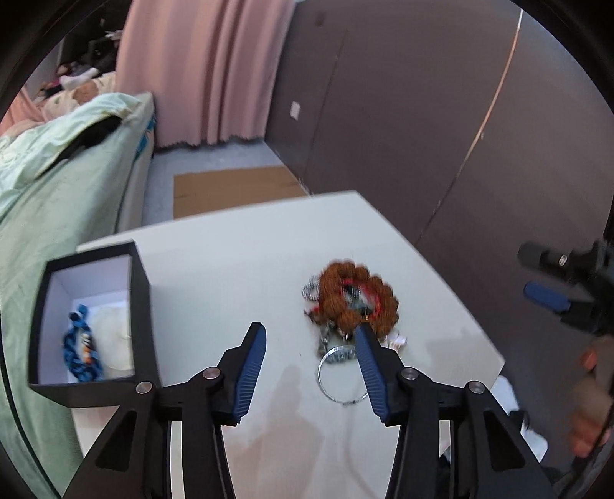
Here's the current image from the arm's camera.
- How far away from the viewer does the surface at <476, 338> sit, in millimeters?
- 233 mm
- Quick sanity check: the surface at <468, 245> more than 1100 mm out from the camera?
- No
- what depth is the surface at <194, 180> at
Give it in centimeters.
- 109 cm
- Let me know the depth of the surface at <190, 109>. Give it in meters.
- 1.09 m
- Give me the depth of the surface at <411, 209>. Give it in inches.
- 27 in
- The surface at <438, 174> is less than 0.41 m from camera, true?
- No
